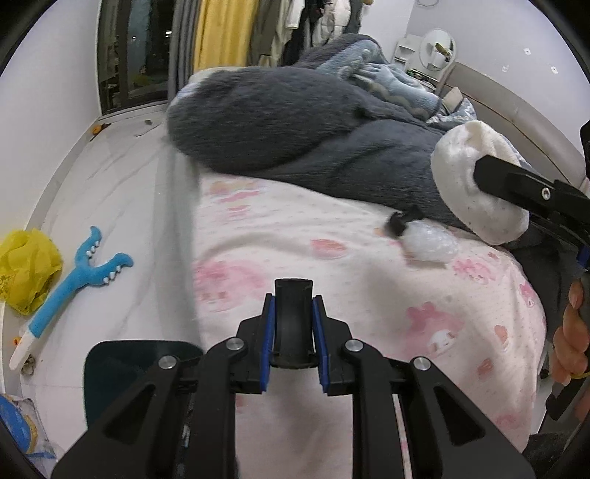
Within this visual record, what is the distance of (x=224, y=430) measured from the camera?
0.040 m

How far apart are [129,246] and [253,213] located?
2.237 ft

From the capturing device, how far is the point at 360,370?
0.064 meters

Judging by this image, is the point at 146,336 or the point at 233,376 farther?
the point at 146,336

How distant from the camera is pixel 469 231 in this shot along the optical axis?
0.864 ft

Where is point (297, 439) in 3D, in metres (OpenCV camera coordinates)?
(0.003, 0.113, 0.095)

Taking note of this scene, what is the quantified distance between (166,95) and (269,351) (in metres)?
2.226

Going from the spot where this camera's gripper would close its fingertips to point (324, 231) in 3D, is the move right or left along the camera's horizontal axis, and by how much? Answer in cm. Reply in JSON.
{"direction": "right", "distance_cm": 2.6}

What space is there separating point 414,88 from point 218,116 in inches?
20.00

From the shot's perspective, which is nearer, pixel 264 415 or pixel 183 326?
pixel 264 415

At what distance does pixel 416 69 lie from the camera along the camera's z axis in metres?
1.535

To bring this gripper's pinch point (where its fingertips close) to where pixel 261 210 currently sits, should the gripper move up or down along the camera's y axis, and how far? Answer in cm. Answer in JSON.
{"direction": "up", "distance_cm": 6.5}

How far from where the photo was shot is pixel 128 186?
810 millimetres

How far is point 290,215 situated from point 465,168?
0.471 feet

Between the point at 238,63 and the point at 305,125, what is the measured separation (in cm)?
174.4

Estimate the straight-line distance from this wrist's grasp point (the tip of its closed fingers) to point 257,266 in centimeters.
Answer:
4.7

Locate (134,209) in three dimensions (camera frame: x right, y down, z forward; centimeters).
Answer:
(-63.1, -14.1, 73.7)

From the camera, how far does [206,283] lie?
0.167 meters

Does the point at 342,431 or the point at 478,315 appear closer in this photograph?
the point at 342,431

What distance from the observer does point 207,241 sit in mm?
179

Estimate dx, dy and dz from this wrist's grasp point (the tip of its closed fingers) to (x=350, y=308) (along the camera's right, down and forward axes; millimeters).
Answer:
(39, 9, 15)

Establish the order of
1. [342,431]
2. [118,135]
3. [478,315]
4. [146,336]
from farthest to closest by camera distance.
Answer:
[118,135] > [146,336] > [478,315] > [342,431]

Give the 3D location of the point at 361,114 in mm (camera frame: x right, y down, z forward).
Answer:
(79, -149, 219)

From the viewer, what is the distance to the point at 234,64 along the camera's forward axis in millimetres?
1292

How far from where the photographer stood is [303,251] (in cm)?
17.1

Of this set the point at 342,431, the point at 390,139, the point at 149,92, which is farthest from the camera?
the point at 149,92

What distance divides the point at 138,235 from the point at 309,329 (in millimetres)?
789
